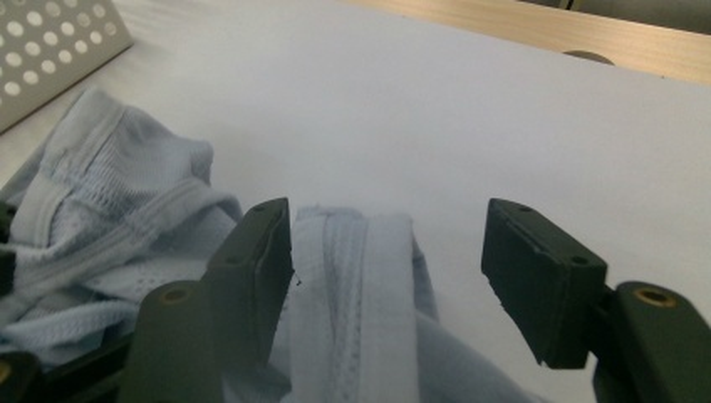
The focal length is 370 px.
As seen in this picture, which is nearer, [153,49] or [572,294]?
[572,294]

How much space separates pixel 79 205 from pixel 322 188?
12.5cm

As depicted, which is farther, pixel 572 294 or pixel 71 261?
pixel 71 261

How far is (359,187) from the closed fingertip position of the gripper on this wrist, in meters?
0.111

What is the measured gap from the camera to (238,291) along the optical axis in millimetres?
65

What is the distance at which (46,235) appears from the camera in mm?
123

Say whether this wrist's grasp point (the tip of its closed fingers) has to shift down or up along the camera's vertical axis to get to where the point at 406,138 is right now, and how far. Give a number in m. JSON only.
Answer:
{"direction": "up", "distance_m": 0.048}

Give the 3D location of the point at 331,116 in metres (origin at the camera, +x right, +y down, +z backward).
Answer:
(-0.017, -0.060, -0.259)

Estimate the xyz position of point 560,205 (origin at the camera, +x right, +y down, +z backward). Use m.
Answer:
(0.115, 0.003, -0.202)

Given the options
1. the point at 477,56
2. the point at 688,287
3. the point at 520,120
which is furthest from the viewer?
the point at 477,56

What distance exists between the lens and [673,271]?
0.577ft

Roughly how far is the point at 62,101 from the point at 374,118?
0.847ft

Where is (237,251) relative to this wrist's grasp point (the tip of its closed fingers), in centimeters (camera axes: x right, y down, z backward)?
(-3.2, 0.3, 4.1)

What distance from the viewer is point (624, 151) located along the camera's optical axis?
0.218 meters

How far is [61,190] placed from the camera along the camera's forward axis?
0.412ft

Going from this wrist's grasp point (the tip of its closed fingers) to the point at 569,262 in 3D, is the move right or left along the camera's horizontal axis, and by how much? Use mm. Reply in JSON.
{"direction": "right", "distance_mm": 32}

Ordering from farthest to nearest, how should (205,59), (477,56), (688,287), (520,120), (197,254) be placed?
(205,59), (477,56), (520,120), (688,287), (197,254)

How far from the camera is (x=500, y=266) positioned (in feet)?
0.301

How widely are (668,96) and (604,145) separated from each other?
0.067 metres

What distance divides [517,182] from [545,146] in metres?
0.035

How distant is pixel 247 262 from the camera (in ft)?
0.221

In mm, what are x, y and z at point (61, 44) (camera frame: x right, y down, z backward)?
(-234, -125, -288)

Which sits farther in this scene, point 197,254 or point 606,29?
point 606,29

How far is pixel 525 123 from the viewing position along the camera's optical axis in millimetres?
239

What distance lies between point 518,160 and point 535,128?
0.102ft

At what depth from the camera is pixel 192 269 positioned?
0.418 feet

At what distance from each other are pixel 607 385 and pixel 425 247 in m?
0.133
